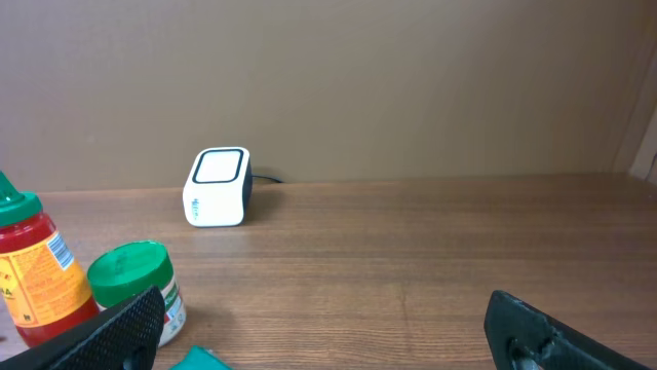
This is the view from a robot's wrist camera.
Q1. What is the current distance between the fingertips and the round green-lidded jar? I need it in cm. Digits only.
A1. 25.9

Q2. Tell me the along-axis distance from the gripper's tips to the sauce bottle. I need it in cm. Digits only.
A2. 13.9

Q3. How far left/right must the TCP travel to sit in line with the sauce bottle? I need it in cm.
A3. left: 23.2

